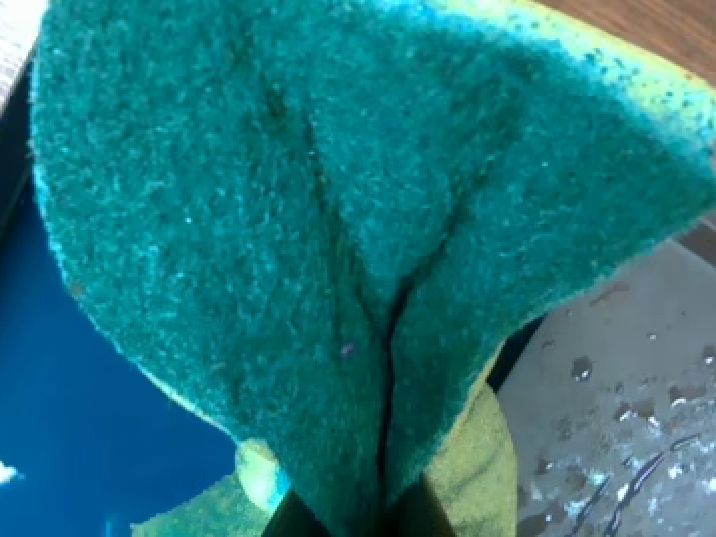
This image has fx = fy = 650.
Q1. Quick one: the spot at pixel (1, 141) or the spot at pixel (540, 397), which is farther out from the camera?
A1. spot at pixel (540, 397)

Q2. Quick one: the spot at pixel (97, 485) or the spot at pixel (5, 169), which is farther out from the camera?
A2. spot at pixel (97, 485)

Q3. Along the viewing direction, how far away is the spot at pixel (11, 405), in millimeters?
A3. 249

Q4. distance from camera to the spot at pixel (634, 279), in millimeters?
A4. 268

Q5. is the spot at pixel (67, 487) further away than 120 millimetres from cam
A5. Yes.

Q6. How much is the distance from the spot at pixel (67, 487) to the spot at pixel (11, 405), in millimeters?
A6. 39

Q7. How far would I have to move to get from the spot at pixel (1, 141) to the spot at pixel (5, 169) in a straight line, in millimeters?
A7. 11

